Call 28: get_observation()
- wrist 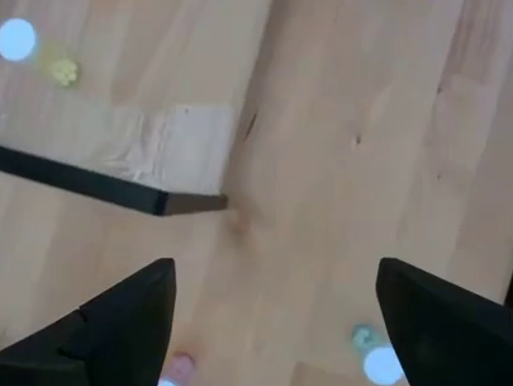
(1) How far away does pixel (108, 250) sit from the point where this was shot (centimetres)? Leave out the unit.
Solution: 34.9
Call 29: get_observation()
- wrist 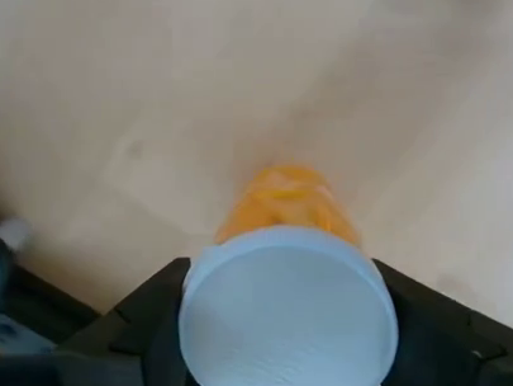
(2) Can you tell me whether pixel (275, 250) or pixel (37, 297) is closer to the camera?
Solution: pixel (275, 250)
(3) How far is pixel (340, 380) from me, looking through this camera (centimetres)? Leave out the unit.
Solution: 8.2
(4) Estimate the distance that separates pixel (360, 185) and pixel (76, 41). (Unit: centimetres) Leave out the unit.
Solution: 11.5
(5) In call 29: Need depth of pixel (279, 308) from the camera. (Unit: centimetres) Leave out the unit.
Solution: 7.8
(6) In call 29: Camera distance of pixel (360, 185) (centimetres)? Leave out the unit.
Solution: 15.9
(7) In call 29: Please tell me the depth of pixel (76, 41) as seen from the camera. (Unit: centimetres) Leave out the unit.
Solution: 14.0
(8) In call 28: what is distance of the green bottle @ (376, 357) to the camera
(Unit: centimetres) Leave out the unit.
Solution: 27.5
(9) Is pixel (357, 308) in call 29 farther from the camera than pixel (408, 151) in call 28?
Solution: No
